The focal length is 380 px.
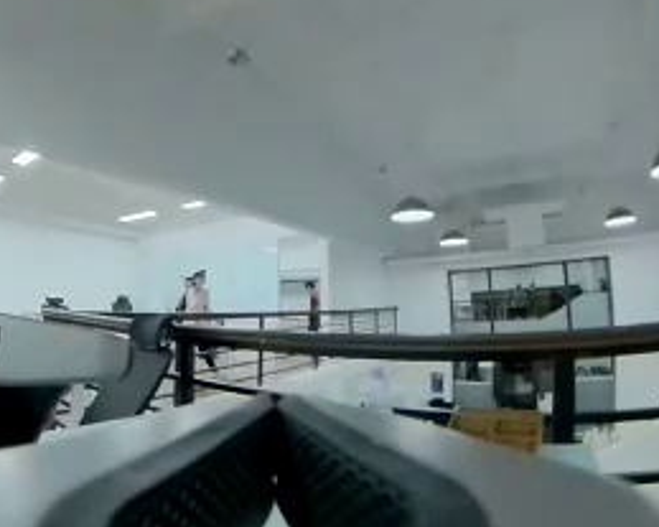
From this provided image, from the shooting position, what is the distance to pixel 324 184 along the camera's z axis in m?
5.258

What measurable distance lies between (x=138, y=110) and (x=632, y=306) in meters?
8.267

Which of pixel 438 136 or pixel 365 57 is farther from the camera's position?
pixel 438 136

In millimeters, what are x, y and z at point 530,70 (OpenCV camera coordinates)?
(2341, -2102, 3787)

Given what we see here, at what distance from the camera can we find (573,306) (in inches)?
263.28

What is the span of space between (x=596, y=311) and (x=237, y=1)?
25.178 feet

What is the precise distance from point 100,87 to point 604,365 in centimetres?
1044.1

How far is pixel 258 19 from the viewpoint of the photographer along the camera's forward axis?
3.010 meters

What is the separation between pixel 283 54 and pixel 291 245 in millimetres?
3281

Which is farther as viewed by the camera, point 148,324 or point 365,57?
point 365,57

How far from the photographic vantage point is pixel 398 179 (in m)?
6.449

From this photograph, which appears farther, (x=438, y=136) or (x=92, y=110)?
(x=438, y=136)

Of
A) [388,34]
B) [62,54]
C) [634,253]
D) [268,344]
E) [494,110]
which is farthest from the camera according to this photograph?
[634,253]

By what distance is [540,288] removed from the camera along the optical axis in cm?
680.6

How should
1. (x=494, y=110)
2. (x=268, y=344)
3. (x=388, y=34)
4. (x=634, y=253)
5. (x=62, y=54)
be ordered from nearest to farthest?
(x=268, y=344)
(x=62, y=54)
(x=388, y=34)
(x=494, y=110)
(x=634, y=253)

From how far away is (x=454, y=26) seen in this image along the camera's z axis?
3.199 metres

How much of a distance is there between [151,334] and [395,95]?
154.88 inches

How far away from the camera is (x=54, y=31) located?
2162 mm

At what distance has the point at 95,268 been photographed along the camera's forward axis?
655.9 centimetres

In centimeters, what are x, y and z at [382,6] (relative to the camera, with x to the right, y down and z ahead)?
(53.2, -226.3, 294.3)

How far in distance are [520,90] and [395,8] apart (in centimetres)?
208.8

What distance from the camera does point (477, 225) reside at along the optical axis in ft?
22.615

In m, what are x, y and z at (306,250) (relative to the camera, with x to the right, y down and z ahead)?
(-0.365, -0.199, 6.182)
